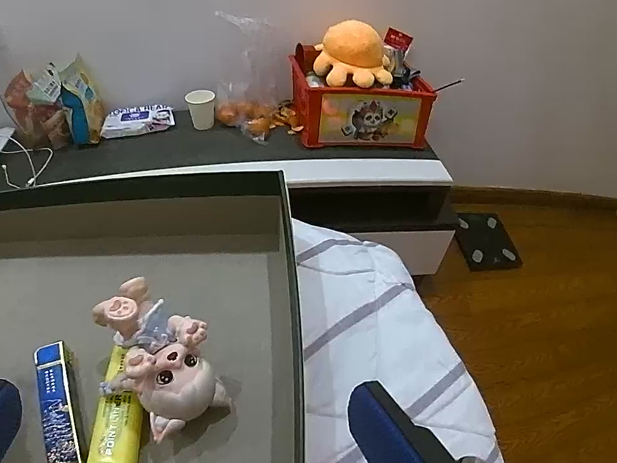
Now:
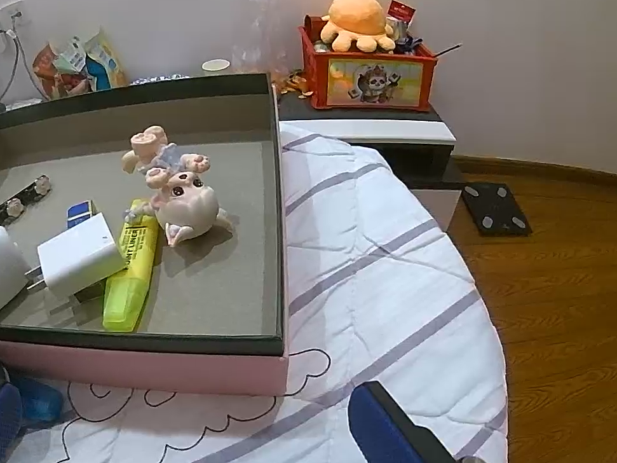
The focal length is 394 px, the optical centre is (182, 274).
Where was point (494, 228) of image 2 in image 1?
[484, 262]
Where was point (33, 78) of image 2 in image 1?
[6, 107]
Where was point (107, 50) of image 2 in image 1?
[85, 78]
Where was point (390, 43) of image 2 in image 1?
[387, 77]
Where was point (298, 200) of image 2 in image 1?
[312, 346]
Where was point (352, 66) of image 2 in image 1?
[347, 102]
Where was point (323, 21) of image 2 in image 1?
[317, 50]
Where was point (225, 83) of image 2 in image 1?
[226, 182]
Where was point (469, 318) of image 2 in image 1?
out of view
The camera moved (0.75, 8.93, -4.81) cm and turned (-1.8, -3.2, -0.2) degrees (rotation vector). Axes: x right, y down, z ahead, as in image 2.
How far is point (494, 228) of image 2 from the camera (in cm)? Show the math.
Same point in image 1: (484, 262)
Lens distortion: too large to triangulate
Depth ≈ 101.3 cm
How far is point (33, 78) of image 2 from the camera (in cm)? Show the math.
Same point in image 1: (6, 107)
Lens distortion: too large to triangulate
Depth ≈ 110.1 cm
